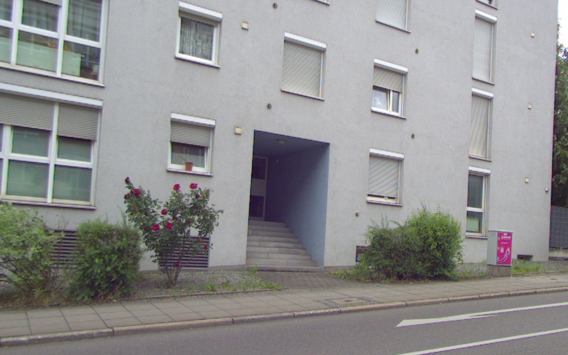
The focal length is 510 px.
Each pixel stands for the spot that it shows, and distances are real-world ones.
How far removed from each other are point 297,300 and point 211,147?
519 centimetres

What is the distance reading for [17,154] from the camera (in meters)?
11.3

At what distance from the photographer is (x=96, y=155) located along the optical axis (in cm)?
1189

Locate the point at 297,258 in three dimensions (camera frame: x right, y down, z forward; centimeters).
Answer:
(42, 230, 1474)

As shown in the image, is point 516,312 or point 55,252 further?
point 55,252

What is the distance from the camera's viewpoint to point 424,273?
43.4ft

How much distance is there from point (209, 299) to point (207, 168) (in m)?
4.73

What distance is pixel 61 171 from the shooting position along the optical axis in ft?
38.5

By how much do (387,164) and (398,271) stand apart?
422 cm

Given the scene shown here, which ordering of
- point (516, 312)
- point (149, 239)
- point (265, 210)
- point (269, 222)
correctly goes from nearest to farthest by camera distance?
point (516, 312) < point (149, 239) < point (269, 222) < point (265, 210)

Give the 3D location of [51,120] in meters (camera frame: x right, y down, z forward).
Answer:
(-5.20, -1.22, 11.61)

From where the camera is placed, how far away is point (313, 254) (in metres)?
15.0

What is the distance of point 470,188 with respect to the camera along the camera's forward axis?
18417 mm

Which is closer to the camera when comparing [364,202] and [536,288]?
[536,288]

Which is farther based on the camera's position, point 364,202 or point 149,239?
point 364,202

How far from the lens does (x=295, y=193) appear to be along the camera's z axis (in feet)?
53.8

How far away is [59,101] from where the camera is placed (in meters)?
11.7

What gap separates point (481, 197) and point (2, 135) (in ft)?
50.1

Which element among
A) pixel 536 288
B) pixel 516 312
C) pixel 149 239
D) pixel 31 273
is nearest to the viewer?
pixel 516 312

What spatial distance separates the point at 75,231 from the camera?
365 inches

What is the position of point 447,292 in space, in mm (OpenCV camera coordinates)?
(3546, 2401, 10777)

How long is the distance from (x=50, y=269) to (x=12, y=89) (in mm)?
4182

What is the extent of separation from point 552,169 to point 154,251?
18012 millimetres
